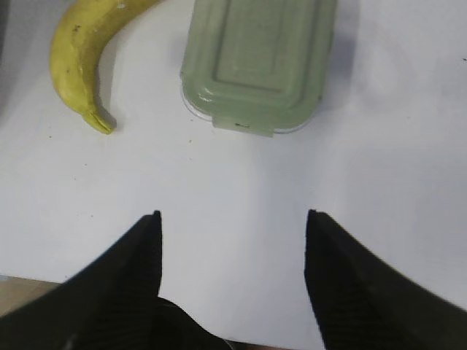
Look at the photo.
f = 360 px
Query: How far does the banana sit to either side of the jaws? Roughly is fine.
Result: 115 mm to the left
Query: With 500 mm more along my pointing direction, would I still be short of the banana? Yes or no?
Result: no
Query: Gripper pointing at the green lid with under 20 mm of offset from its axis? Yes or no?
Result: no
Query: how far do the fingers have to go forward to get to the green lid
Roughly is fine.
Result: approximately 161 mm
